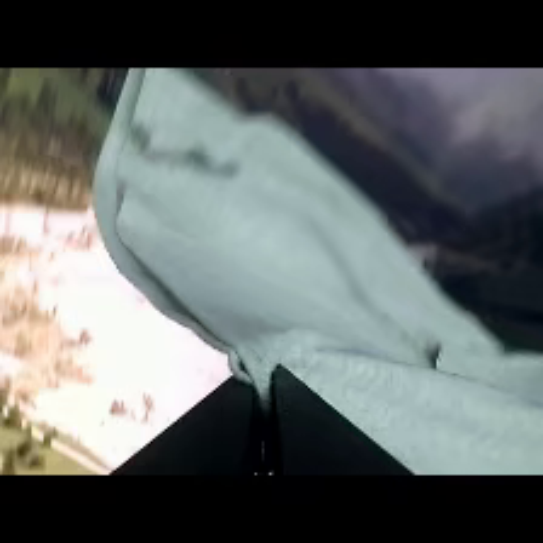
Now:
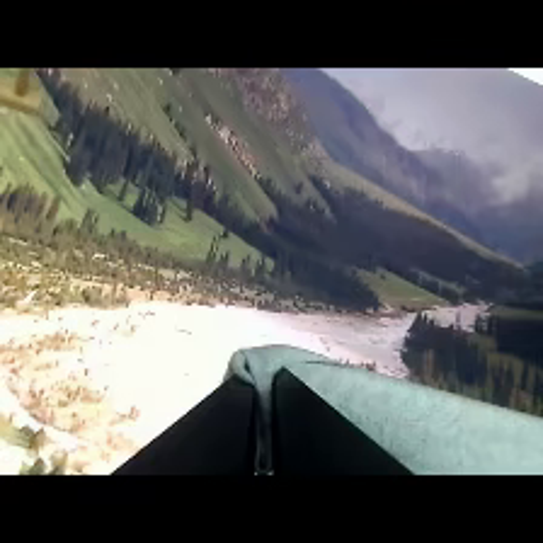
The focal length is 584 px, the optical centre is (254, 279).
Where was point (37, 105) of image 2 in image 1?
out of view
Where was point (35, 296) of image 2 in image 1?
out of view
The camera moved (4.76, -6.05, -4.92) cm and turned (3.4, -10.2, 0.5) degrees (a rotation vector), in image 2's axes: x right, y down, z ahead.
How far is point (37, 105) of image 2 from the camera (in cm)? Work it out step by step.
In image 1: out of view, so can't triangulate
Depth by eye ≈ 50.1 cm
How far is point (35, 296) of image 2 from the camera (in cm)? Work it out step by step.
In image 1: out of view, so can't triangulate
Depth by eye ≈ 46.4 cm
